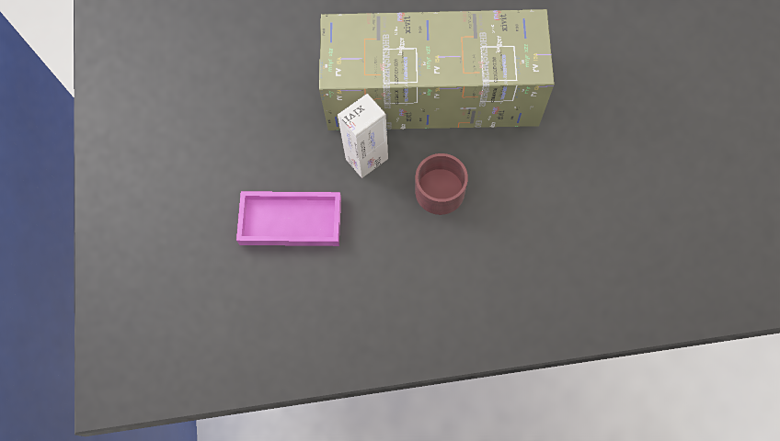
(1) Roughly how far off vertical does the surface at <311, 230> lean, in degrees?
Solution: 90
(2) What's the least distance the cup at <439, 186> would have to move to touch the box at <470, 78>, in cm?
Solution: 4.8
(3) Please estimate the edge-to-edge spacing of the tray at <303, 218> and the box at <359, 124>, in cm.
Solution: 3.1
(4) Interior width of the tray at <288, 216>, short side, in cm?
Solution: 4.5
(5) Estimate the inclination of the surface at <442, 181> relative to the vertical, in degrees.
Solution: 90
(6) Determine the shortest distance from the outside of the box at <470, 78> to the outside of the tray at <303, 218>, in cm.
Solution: 8.0
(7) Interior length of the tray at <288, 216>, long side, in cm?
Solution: 9.5
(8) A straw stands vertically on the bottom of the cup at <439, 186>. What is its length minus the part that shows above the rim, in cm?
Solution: 3.4
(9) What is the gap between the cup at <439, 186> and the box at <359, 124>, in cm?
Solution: 4.1
